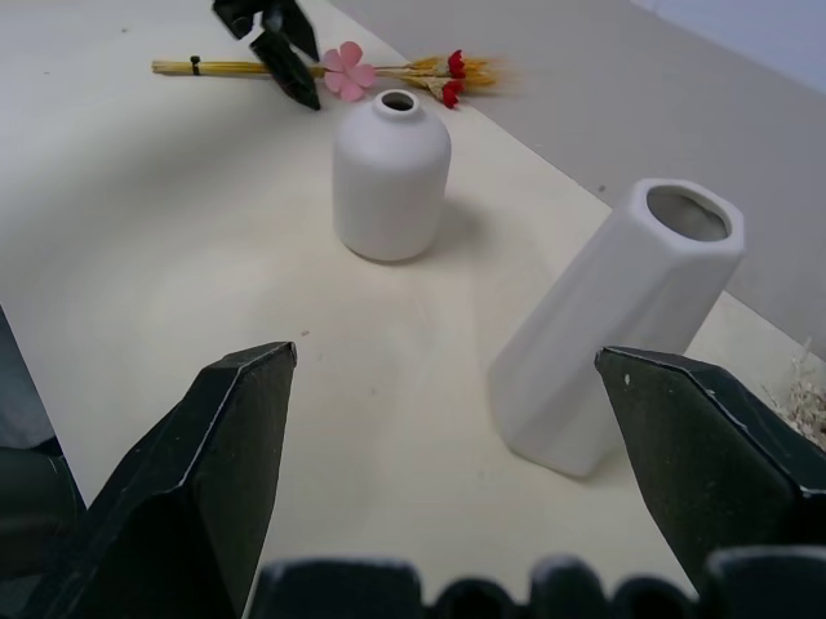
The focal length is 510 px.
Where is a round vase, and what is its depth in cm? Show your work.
Pixel: (391, 148)
Opposite edges: (392, 90), (392, 259)
Size in pixels = 259 − 90 = 169 px
True size ≈ 10.3 cm
Distance from the camera = focal length × true size / size in pixels = 510 × 10.3 / 169 = 31.1 cm
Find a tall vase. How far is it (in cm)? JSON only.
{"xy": [643, 283], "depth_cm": 18.6}
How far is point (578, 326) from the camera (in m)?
0.212
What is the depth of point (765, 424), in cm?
6.6
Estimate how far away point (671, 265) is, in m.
0.178
